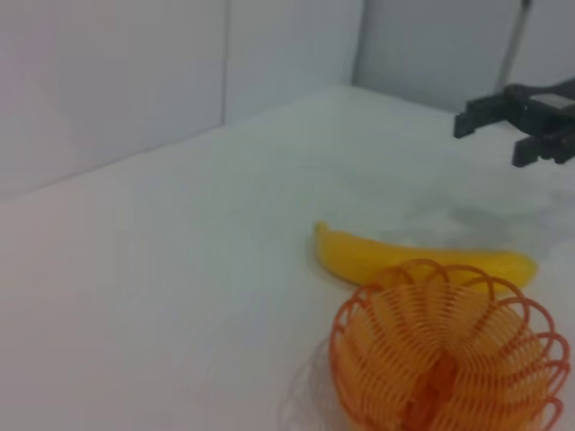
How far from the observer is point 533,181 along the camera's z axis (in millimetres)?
684

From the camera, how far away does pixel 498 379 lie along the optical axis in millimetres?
346

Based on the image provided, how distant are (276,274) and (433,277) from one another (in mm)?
123

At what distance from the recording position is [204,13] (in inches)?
24.29

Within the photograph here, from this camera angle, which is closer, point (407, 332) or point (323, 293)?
point (407, 332)

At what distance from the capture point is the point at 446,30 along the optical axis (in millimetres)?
893

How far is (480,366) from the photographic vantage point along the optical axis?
0.360 m

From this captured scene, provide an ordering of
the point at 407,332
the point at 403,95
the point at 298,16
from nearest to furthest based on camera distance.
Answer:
the point at 407,332
the point at 298,16
the point at 403,95

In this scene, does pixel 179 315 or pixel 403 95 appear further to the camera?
pixel 403 95

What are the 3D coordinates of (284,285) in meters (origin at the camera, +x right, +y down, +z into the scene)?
(0.002, 0.053, 0.429)

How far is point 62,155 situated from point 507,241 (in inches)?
17.21

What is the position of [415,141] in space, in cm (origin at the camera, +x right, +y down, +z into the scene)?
(18.7, -10.8, 76.7)

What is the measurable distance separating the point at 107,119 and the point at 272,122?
265 millimetres

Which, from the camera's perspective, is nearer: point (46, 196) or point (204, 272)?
point (204, 272)

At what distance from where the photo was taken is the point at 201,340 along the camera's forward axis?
364 mm

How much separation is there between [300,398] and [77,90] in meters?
0.354

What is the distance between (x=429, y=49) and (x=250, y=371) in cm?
73.5

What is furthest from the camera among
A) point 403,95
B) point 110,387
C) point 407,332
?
point 403,95

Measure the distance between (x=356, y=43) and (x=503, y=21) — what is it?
23.8 centimetres

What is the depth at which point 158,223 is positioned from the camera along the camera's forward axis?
1.606 ft

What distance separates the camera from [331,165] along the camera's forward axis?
652mm

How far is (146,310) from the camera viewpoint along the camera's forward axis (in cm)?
38.4

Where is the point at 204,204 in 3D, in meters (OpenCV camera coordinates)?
(-0.075, -0.014, 0.530)
